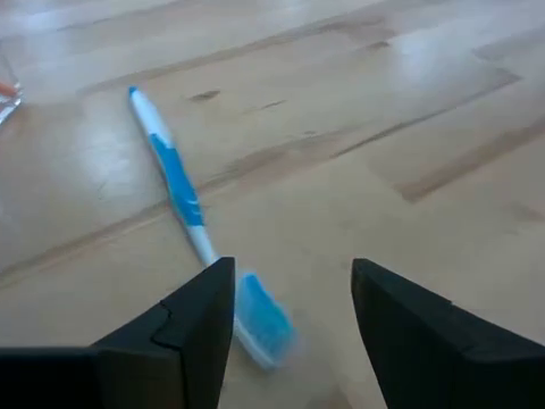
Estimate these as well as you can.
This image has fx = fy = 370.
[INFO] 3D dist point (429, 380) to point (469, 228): 12 centimetres
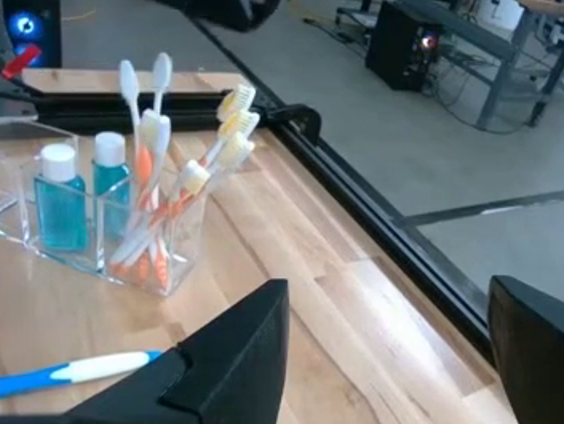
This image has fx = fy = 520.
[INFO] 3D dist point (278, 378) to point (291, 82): 328 centimetres
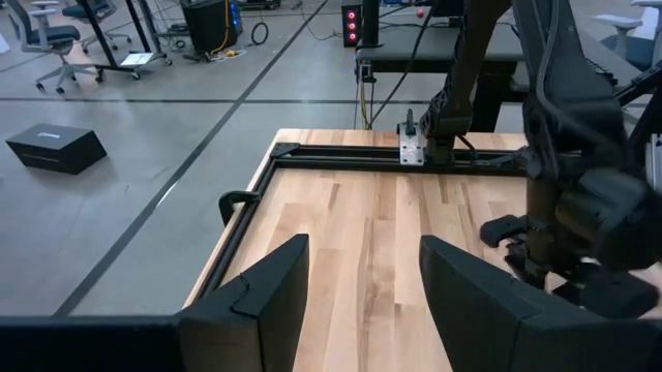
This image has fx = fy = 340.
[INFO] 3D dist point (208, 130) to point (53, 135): 104 centimetres
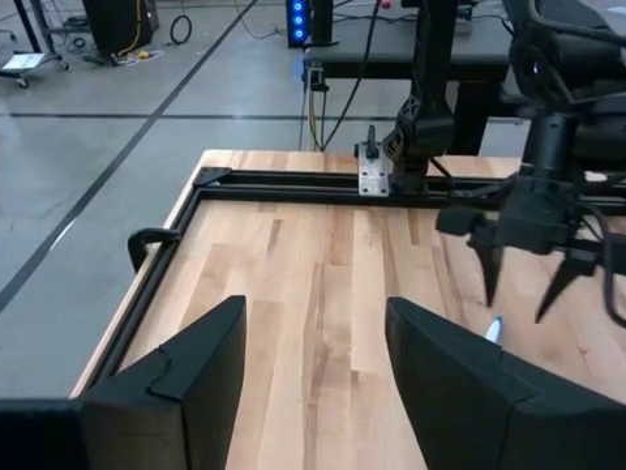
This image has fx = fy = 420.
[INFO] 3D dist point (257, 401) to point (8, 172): 270 centimetres
